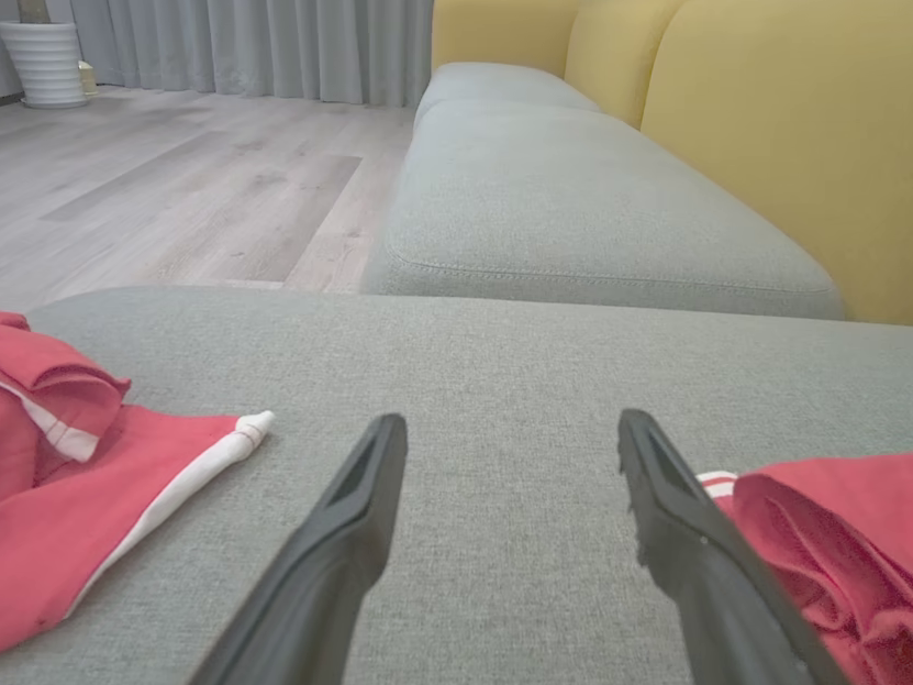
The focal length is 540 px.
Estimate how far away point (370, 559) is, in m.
0.08
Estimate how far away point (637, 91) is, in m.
1.51
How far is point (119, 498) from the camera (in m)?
0.20
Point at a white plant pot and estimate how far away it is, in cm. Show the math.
Location: (42, 43)
Opposite edges: (15, 67), (79, 57)
Size in the image = sqrt((79 - 15)**2 + (67 - 57)**2) = 65 px
Real size ~ 28.5 cm
Distance = focal length * real size / size in the image = 540 * 28.5 / 65 = 236.8 cm
